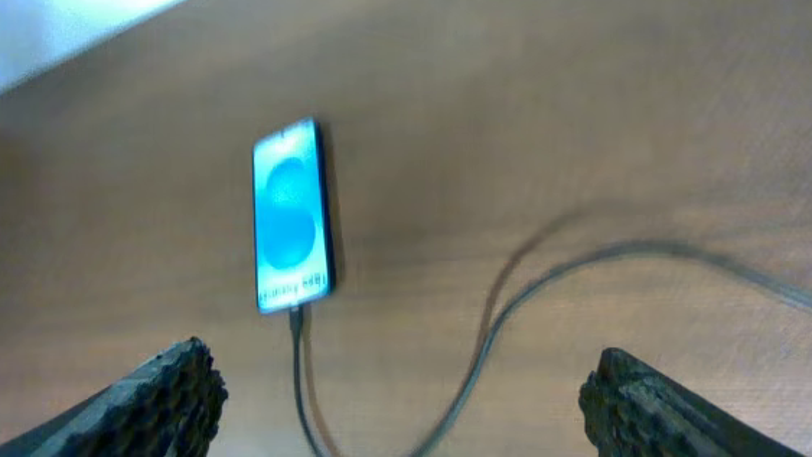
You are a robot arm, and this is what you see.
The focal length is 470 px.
Q1. Estimate the actual length of the phone.
A1. 15.7 centimeters.

Q2. Please tell me the depth of the phone as seen from the camera.
A2. 37.7 centimeters.

